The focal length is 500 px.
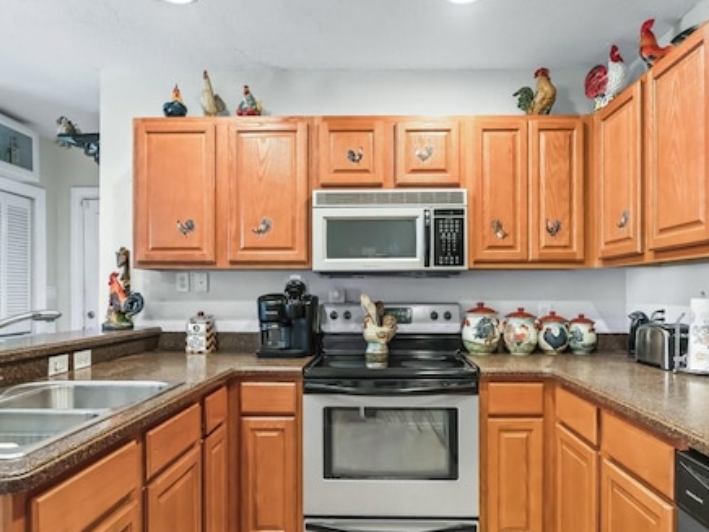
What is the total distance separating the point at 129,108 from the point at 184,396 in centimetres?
201

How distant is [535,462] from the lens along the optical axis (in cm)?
204

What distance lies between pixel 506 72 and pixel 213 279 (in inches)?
79.4

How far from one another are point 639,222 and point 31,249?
4502 mm

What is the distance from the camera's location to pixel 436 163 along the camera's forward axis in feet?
8.25

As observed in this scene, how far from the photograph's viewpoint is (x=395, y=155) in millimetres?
2537

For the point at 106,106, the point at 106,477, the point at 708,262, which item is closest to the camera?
the point at 106,477

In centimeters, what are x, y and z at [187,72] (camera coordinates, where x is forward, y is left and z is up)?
(292, 93, 108)

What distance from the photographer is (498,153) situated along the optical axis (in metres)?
2.50

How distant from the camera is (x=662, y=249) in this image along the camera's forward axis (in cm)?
186

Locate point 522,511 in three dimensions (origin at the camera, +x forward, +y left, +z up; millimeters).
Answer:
(2028, -716, -1044)

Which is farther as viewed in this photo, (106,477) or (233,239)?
(233,239)

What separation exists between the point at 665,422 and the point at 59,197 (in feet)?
15.7

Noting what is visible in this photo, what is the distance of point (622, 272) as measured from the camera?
2.74 metres

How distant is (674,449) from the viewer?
1.20 m

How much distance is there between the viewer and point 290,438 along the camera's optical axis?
2.13 m

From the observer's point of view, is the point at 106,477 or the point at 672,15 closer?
the point at 106,477

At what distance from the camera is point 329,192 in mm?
2479

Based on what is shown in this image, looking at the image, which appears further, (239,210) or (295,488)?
(239,210)

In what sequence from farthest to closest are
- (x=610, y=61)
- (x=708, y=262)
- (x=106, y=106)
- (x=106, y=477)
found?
(x=106, y=106)
(x=610, y=61)
(x=708, y=262)
(x=106, y=477)

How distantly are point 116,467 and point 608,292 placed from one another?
2.54 metres

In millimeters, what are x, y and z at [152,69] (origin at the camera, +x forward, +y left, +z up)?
(2895, 1116, 1084)

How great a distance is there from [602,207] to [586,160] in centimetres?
28
